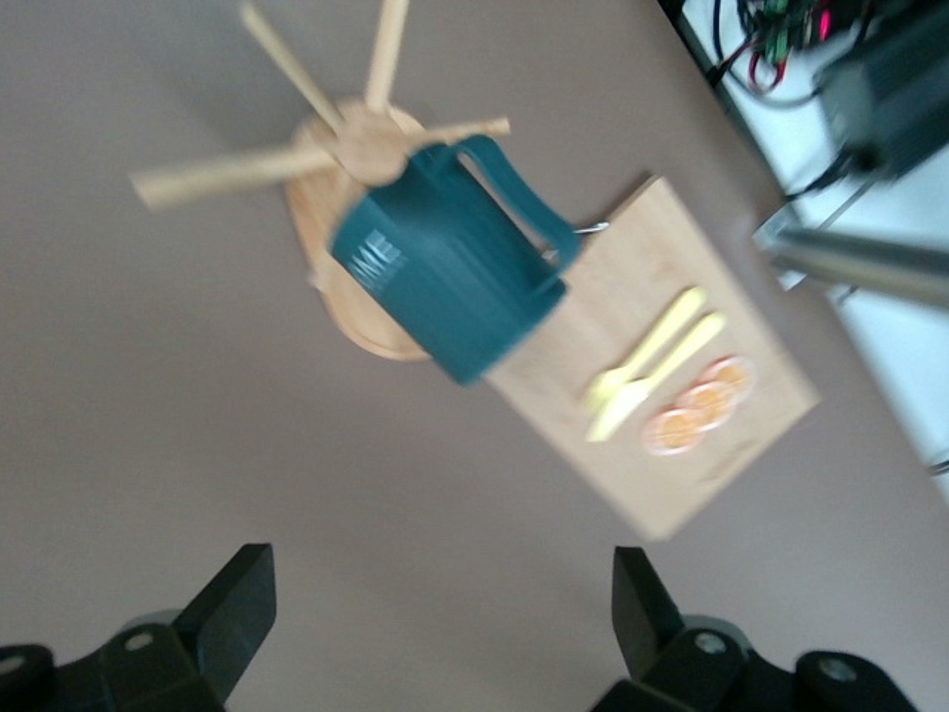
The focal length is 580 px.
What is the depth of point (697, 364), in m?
0.583
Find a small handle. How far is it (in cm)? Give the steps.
Pixel: (479, 149)
Opposite edges: (454, 144), (574, 258)
Size in pixels = sqrt((574 - 454)^2 + (258 - 144)^2) = 166 px
Physical size ≈ 7.3 cm
Depth = focal length * physical size / size in pixels = 580 * 7.3 / 166 = 25.5 cm
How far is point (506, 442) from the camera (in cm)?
58.6
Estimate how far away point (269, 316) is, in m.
0.492
